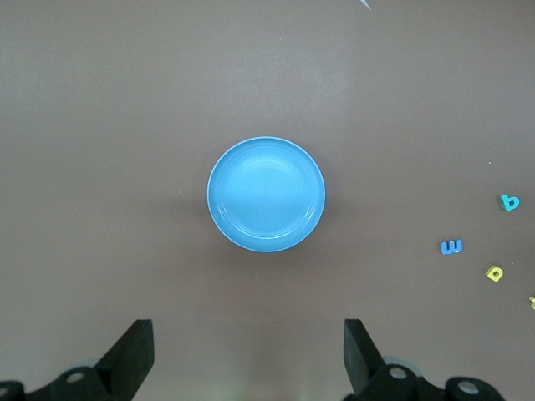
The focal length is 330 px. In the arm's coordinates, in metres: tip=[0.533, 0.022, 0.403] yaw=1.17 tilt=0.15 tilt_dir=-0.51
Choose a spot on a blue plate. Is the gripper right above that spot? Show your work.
Blue plate: pixel (266, 193)
Going straight down, the gripper lands at: (267, 183)
Gap right in the picture ≈ -0.003 m
Gap up in the picture ≈ -0.016 m
Picture right, in the arm's axes = (cos(yaw), sin(yaw)) = (cos(1.17), sin(1.17)) = (0.390, 0.921)
Picture up, in the arm's axes = (-sin(yaw), cos(yaw)) = (-0.921, 0.390)
Move = gap right · picture right + gap up · picture up = -0.003 · (0.390, 0.921) + (-0.016) · (-0.921, 0.390) = (0.014, -0.009) m
Goal = tip + move = (0.533, 0.022) + (0.014, -0.009) = (0.547, 0.013) m
Distance to move = √(0.014² + (-0.009)²) = 0.017 m
Lined up (within 0.02 m)? 0.017 < 0.02, so yes
